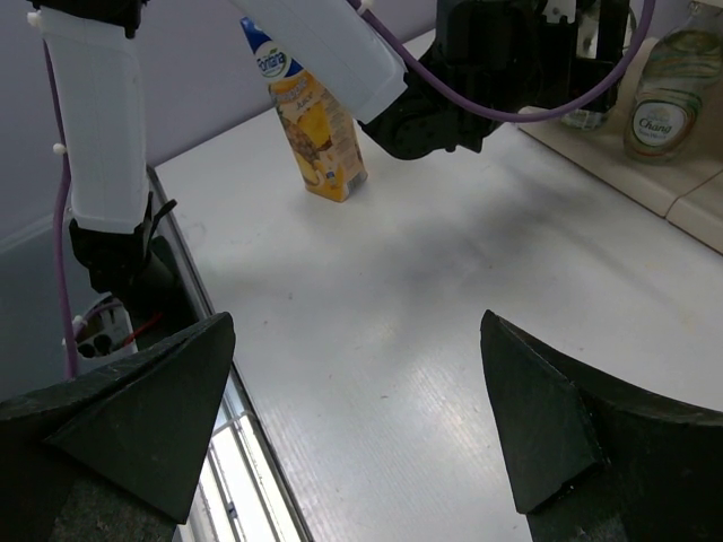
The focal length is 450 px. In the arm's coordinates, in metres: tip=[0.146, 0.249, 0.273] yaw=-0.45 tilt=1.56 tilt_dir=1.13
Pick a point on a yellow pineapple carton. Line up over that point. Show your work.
Yellow pineapple carton: pixel (318, 124)
Going straight down, the gripper lands at: (435, 499)
Error right in the image ~ -0.090 m
Error up in the image ~ 0.361 m
Image right, in the arm's axes = (cos(yaw), sin(yaw)) = (cos(-0.45), sin(-0.45)) = (0.900, -0.435)
Image up, in the arm's axes = (-sin(yaw), cos(yaw)) = (0.435, 0.900)
Move = error right * image right + error up * image up = -0.090 * (0.900, -0.435) + 0.361 * (0.435, 0.900) = (0.076, 0.364) m
Goal = tip + move = (0.146, 0.249) + (0.076, 0.364) = (0.222, 0.613) m
Length of the move = sqrt(0.076**2 + 0.364**2) = 0.372 m
Lined up to begin with (within 0.02 m)? 0.372 >= 0.02, so no
